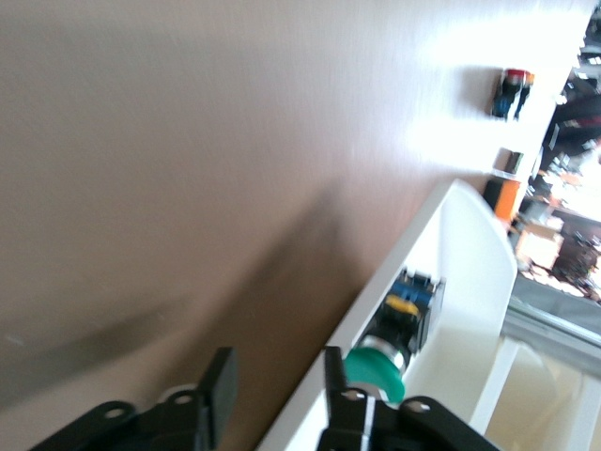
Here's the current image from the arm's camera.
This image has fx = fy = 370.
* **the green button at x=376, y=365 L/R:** Right
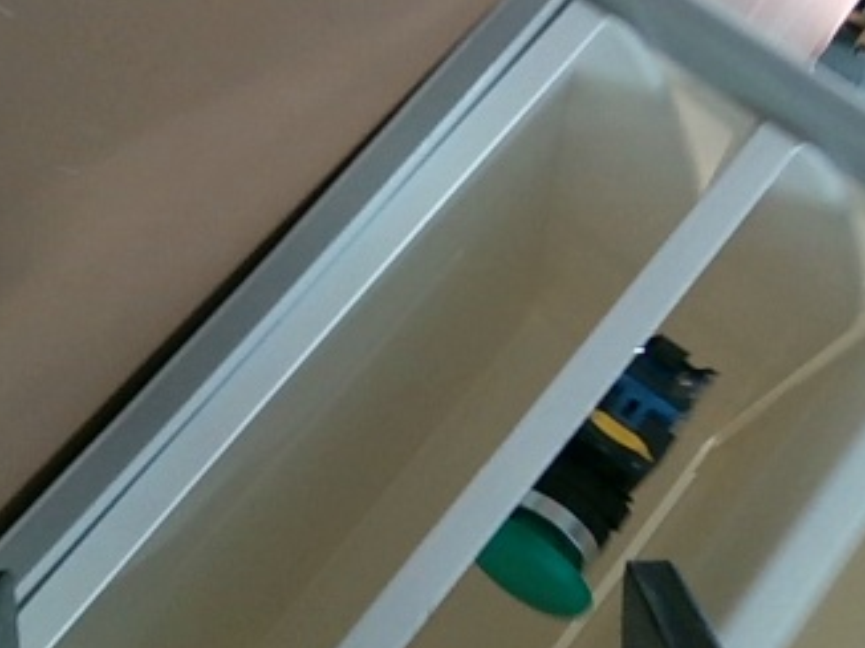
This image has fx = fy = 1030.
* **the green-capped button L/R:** Right
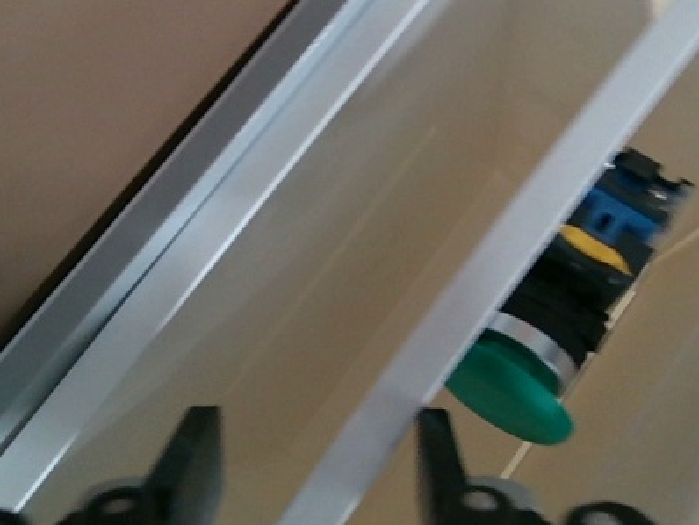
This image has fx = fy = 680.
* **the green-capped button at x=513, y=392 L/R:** Right
